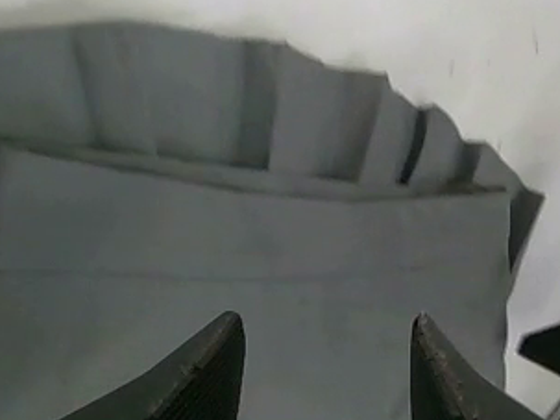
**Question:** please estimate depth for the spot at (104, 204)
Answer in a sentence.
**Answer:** From the viewpoint of this photo, the spot at (104, 204) is 30.4cm away.

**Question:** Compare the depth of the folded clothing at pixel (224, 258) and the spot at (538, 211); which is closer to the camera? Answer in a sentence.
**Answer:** Checking the folded clothing at pixel (224, 258) against the spot at (538, 211), the one with less depth is the folded clothing at pixel (224, 258).

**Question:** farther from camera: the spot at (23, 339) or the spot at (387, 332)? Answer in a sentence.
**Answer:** Of the spot at (23, 339) and the spot at (387, 332), the one farther from the camera is the spot at (387, 332).

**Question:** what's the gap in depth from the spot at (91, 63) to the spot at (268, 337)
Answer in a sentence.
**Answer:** Seen from the camera, the spot at (268, 337) lies further off than the spot at (91, 63) by about 6.0cm.

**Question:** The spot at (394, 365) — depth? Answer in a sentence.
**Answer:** The picture puts the spot at (394, 365) at a depth of 44.0cm.

